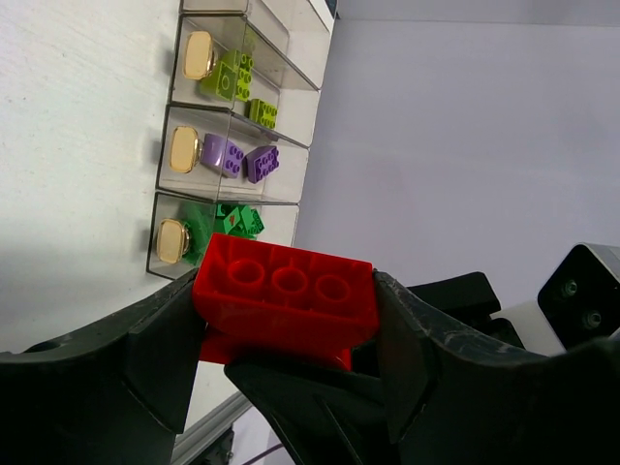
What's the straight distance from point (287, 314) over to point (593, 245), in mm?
151 mm
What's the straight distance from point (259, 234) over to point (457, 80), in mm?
463 mm
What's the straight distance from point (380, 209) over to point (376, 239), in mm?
58 mm
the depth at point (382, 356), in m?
0.125 m
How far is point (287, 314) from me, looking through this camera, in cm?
12.0 cm
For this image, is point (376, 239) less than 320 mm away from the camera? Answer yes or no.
no
